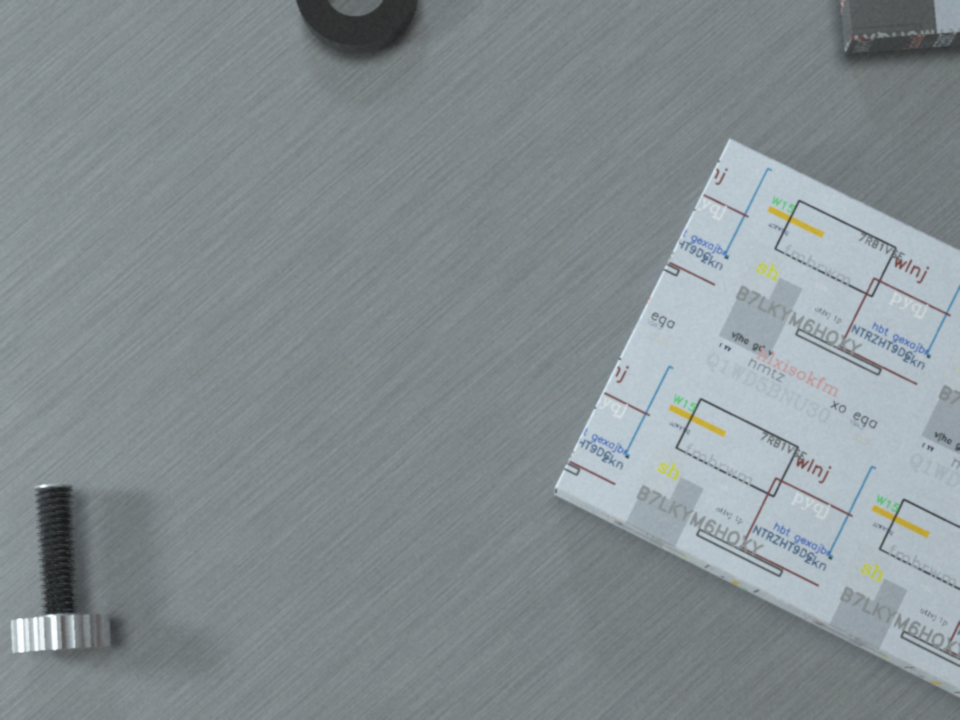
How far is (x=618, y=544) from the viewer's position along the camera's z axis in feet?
4.460

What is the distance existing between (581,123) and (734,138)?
0.078m

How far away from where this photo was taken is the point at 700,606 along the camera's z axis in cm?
135.5

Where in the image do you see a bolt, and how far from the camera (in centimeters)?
[57, 582], 133.2 centimeters

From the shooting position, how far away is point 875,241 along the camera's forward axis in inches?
52.13

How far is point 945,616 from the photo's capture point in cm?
130.2

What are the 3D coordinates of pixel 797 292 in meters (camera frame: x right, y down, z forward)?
(0.154, -0.033, 1.322)

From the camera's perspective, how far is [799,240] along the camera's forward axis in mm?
1325

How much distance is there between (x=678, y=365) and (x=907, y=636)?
16.9 centimetres

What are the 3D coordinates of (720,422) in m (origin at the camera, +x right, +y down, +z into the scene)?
(0.116, 0.030, 1.315)

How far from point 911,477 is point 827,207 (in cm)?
13.7

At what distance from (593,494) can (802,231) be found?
0.163 metres

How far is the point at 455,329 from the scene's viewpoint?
1.374 meters

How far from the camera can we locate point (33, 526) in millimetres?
1367

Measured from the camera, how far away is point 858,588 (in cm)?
130.5
